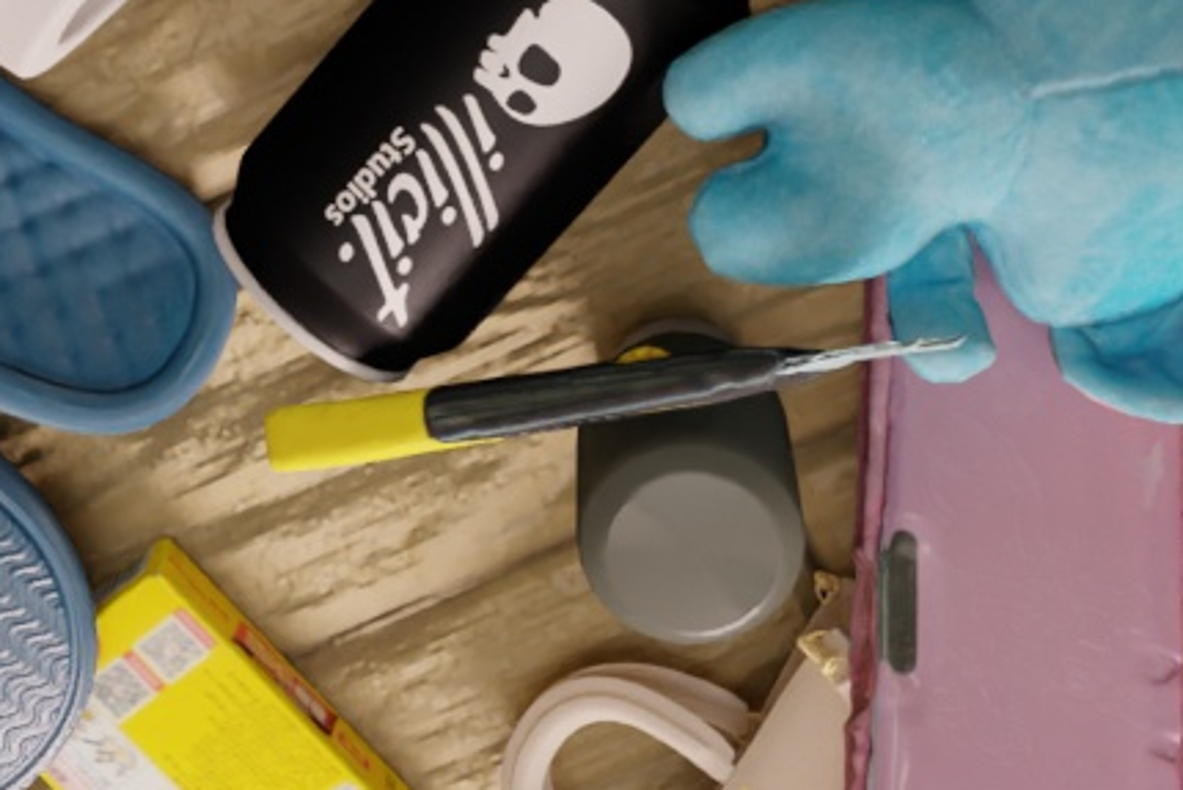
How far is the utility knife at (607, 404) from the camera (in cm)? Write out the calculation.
Opposite edges: (267, 444), (960, 347)
True size across the view ≈ 18.0 cm
Size in pixels = √((960 - 267)² + (444 - 347)²) = 700 px
Focal length ≈ 2520 px
Depth = focal length · true size / size in pixels = 2520 · 18.0 / 700 = 64.8 cm
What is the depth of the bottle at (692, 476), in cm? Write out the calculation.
Opposite edges: (692, 324), (692, 647)
True size across the view ≈ 8.9 cm
Size in pixels = 647 - 324 = 323 px
Depth = focal length · true size / size in pixels = 2520 · 8.9 / 323 = 69.4 cm
